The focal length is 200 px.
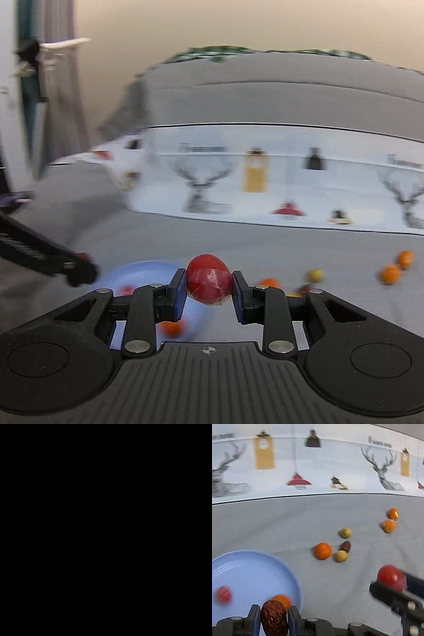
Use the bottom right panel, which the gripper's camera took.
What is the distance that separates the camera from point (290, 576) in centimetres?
36.2

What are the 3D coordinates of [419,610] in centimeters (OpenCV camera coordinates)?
(8.5, 5.9, 13.7)

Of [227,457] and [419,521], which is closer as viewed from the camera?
[227,457]

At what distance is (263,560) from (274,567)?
0.026 metres

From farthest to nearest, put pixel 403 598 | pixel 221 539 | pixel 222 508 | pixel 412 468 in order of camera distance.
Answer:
pixel 412 468
pixel 222 508
pixel 221 539
pixel 403 598

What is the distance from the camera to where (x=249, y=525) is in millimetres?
457

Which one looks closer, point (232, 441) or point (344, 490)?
point (232, 441)

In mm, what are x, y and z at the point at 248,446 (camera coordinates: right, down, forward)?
(-203, -269, 562)

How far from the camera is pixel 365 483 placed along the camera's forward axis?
724 mm

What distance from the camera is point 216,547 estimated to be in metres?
0.390

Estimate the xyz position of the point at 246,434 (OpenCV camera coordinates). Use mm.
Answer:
(-202, -303, 546)

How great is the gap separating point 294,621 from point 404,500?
2.402 ft

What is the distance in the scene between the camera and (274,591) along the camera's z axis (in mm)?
344

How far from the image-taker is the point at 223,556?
350 mm

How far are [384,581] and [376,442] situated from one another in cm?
69.1

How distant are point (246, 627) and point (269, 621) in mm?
33

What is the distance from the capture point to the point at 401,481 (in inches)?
32.08

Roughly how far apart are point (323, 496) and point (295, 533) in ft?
0.617

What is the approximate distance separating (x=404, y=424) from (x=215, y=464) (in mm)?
768

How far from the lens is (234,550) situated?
0.394m

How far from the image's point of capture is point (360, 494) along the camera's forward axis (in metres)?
0.667

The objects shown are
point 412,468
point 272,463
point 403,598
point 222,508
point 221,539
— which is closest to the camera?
point 403,598

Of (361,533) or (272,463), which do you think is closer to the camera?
(361,533)
